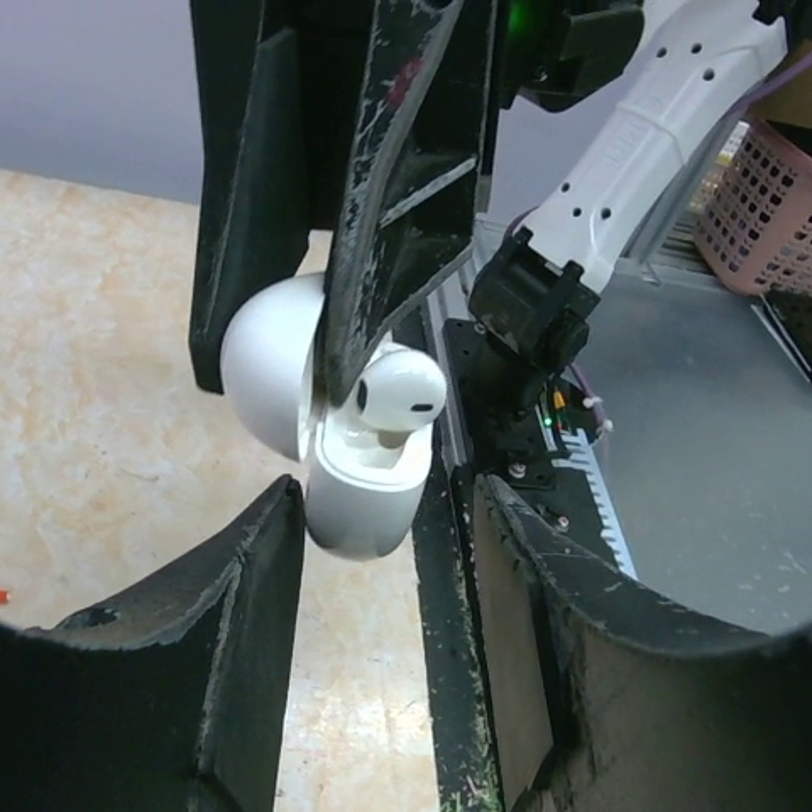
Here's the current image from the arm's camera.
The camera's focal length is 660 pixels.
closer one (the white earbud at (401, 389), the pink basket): the white earbud
